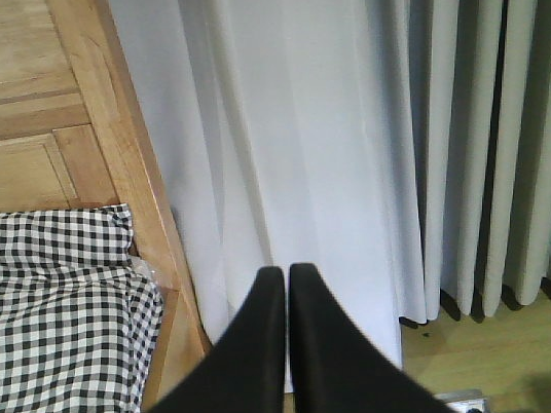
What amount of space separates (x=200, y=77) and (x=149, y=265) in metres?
0.343

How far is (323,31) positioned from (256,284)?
2.553ft

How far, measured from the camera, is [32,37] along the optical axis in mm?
721

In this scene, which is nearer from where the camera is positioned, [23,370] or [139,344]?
[23,370]

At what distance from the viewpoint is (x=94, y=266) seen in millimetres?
841

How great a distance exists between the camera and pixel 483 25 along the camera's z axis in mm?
904

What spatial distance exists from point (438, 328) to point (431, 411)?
133.1 cm

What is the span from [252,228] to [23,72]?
1.502 feet

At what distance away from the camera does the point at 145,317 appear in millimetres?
809

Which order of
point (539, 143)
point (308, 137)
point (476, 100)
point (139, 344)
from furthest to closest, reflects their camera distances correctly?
point (539, 143) → point (476, 100) → point (308, 137) → point (139, 344)

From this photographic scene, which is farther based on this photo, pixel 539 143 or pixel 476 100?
pixel 539 143

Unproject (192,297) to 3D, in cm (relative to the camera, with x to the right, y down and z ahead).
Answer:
(-16.0, 17.5, 100.7)

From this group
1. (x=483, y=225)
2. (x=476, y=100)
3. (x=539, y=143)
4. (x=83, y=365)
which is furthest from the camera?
(x=483, y=225)

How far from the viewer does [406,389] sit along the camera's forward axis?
0.071 m

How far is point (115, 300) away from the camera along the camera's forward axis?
2.451 feet

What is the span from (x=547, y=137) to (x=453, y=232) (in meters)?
0.291

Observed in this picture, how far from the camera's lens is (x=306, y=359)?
3.28 inches

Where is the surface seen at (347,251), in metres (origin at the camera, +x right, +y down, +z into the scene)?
(0.141, 0.087, 0.999)

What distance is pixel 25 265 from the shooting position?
0.819 meters

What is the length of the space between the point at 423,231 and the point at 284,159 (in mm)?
428

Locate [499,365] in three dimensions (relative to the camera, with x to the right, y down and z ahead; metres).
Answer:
(0.509, 0.360, 1.196)

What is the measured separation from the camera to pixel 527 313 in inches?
51.32

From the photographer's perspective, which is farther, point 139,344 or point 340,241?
point 340,241
